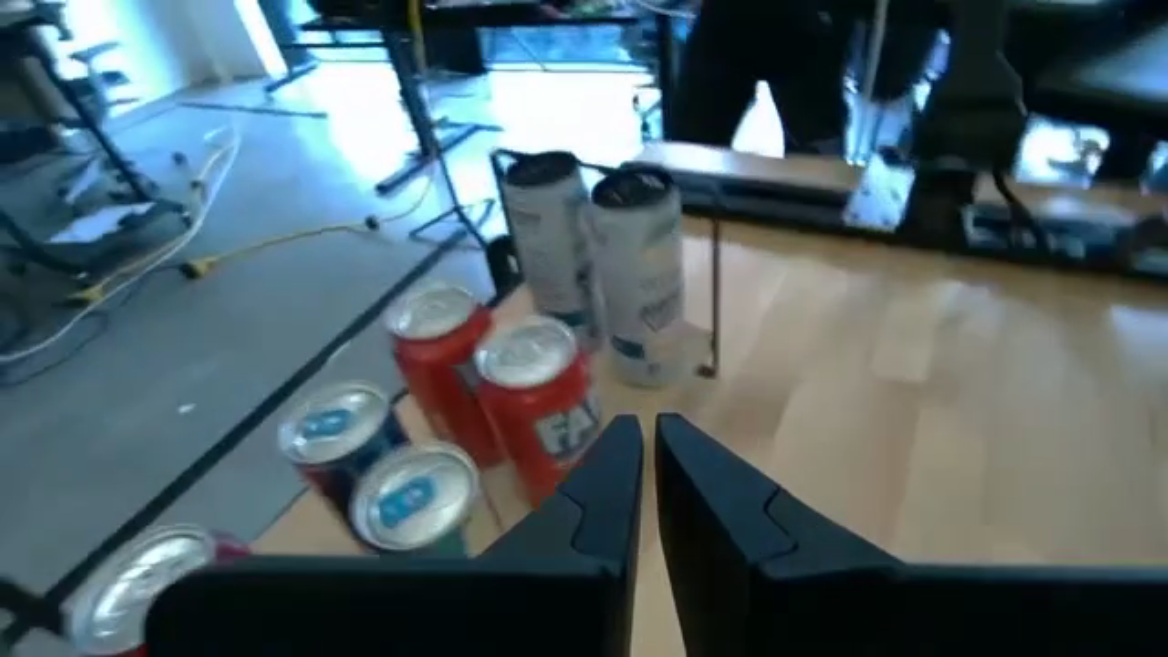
### so where's the silver lid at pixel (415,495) relative to the camera? x, y, z please, in centimeters, axes x forward, y left, z up.
[24.5, 7.2, -6.7]

